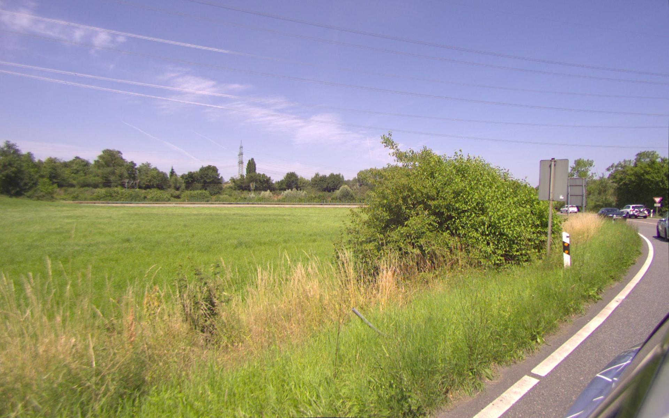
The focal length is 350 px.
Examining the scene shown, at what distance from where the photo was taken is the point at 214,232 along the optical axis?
88.6 feet

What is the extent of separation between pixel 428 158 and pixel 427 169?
513 mm

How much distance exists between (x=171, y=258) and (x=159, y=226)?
1588 centimetres

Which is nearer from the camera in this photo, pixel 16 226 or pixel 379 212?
pixel 379 212

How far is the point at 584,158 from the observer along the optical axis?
6758 centimetres

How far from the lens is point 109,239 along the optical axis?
21317 mm

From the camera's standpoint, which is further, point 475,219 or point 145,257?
point 145,257

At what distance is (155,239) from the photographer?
20942 millimetres

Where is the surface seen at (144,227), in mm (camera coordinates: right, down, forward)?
(-15485, 1826, 28828)

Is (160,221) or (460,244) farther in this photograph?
(160,221)

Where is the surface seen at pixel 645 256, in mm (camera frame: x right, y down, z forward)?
(10099, 1589, 11065)

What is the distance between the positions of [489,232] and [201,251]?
14.3m

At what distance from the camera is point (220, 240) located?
21622 mm

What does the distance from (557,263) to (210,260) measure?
13136mm

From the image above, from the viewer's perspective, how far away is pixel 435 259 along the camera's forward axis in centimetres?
817

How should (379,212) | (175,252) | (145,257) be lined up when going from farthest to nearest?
(175,252)
(145,257)
(379,212)

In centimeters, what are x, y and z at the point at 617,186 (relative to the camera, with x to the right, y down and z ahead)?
(4536, -274, 5452)

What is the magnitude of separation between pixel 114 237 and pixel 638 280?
24.8 meters

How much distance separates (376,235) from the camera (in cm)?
829

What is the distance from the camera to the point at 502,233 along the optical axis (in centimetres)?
1003

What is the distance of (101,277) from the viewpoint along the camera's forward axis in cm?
1197

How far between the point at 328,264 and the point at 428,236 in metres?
8.55

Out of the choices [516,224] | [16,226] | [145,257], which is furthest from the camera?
[16,226]
